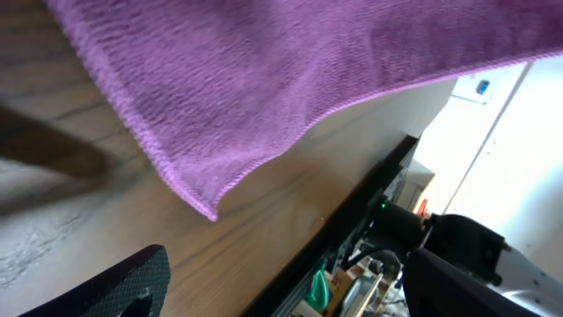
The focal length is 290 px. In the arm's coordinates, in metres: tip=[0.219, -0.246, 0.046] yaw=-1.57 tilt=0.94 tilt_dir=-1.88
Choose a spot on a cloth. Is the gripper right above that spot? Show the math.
Cloth: pixel (263, 79)
Going straight down, the gripper lands at: (182, 189)
Error right in the picture ≈ 0.052 m
Error up in the picture ≈ 0.030 m
Picture right, in the arm's axes = (cos(yaw), sin(yaw)) = (cos(-1.57), sin(-1.57)) = (0.001, -1.000)
Picture up, in the arm's axes = (-sin(yaw), cos(yaw)) = (1.000, 0.001)
Move = error right × picture right + error up × picture up = 0.052 × (0.001, -1.000) + 0.030 × (1.000, 0.001) = (0.030, -0.052) m
Goal = tip + move = (0.219, -0.246) + (0.030, -0.052) = (0.249, -0.298) m
Distance to move = √(0.030² + (-0.052)²) = 0.060 m
Lined up (within 0.02 m)? 0.060 ≥ 0.02, so no
